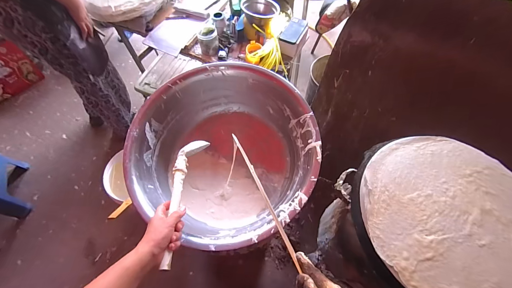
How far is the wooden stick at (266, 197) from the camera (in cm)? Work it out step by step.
Opposite edges: (233, 133), (302, 272)
Real span: about 33.1 cm
Apparent span = sqrt((302 - 233)^2 + (272 - 133)^2) = 155 px
Focal length: about 230 px
Depth = focal length * real span / apparent span = 230 * 33.1 / 155 = 49.1 cm
